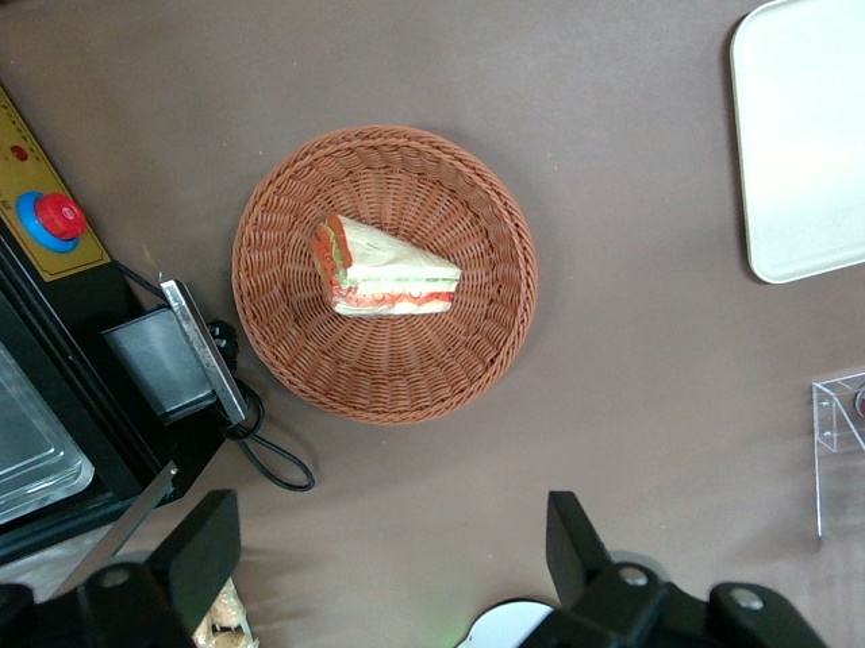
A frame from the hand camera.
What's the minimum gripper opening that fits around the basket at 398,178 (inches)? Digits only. 11.3
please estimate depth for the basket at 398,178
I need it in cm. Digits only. 50.8
